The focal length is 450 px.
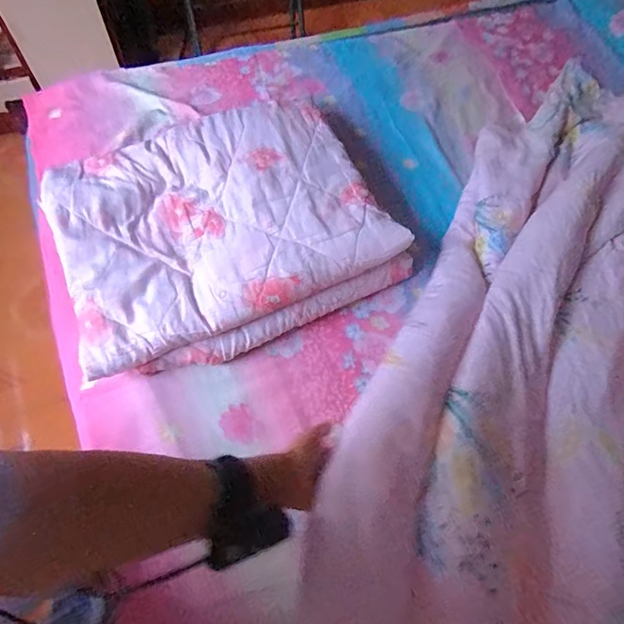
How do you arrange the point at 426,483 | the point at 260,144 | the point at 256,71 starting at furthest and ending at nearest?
the point at 256,71
the point at 260,144
the point at 426,483

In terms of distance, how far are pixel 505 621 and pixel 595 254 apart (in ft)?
2.264

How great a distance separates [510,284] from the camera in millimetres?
750

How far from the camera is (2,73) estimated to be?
4.714 feet

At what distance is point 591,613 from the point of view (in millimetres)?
490

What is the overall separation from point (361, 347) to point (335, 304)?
0.297 ft

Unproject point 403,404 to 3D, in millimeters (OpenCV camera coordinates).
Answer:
(111, 113, 549)

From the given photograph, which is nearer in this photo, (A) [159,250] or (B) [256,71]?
(A) [159,250]

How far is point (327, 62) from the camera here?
1.099 metres

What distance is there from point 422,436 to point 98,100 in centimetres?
99.3

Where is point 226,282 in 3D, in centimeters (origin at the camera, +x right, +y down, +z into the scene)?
(-13.6, -4.6, 71.8)

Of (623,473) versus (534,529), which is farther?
(623,473)

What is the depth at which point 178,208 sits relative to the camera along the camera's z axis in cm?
79.8

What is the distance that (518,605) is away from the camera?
0.452m

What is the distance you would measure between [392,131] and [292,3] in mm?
1151

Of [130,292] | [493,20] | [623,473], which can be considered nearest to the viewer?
[623,473]

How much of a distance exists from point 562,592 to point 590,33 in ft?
4.375

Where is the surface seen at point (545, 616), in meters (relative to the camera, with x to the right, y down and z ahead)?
(0.243, 0.317, 0.469)

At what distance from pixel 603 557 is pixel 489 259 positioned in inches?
18.41

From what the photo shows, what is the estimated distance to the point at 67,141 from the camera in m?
1.019

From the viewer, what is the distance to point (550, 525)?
546 millimetres

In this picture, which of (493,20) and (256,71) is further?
(493,20)

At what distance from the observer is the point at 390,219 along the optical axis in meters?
0.793
